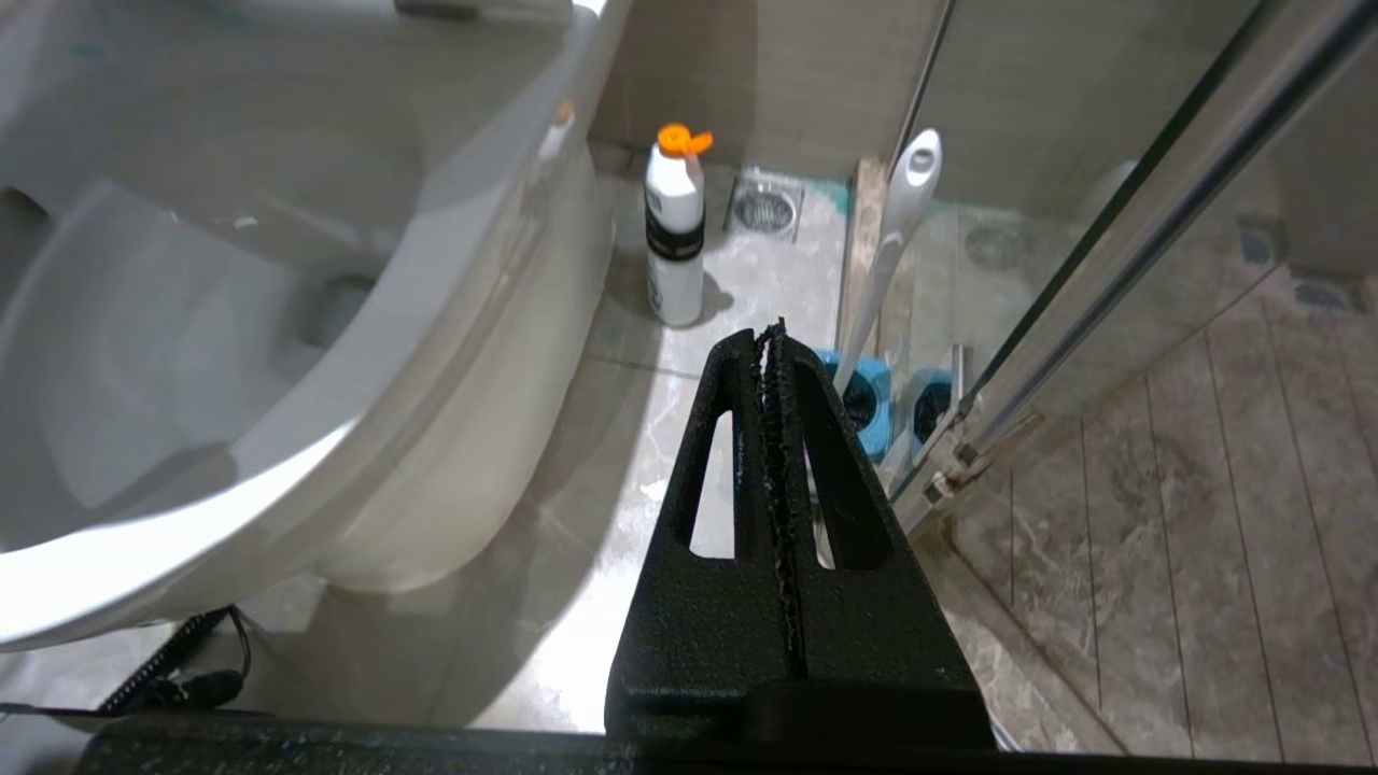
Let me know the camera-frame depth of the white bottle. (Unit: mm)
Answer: The distance between the camera and the white bottle comes out to 646 millimeters.
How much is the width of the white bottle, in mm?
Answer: The real-world width of the white bottle is close to 58 millimeters.
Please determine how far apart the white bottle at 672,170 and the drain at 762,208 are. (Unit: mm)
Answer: The 3D distance between the white bottle at 672,170 and the drain at 762,208 comes to 316 millimeters.
